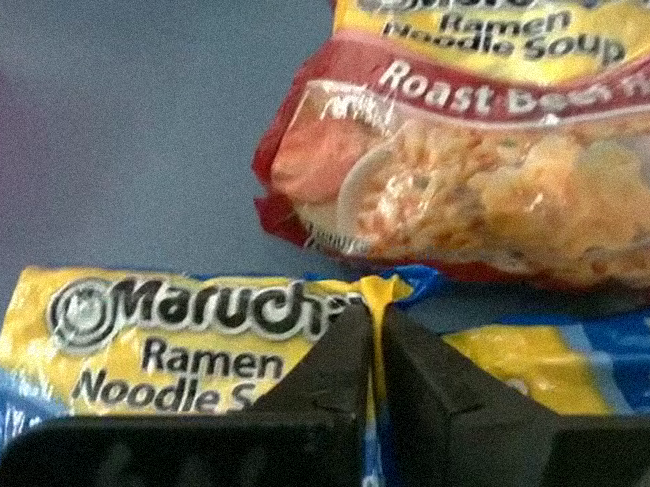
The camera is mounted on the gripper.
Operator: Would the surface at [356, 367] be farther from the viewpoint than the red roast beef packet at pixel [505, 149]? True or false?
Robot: false
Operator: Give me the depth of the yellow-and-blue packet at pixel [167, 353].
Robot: 10.9 cm
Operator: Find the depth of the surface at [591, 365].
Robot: 9.6 cm
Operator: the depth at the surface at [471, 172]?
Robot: 11.1 cm
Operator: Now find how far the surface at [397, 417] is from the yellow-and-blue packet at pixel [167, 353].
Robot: 5.9 cm
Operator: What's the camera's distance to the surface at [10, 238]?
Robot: 17.1 cm
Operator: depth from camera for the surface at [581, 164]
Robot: 10.4 cm
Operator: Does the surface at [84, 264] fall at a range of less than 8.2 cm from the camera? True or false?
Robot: false
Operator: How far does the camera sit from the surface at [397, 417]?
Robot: 8.3 cm
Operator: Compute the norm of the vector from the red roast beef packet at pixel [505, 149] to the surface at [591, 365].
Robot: 5.5 cm
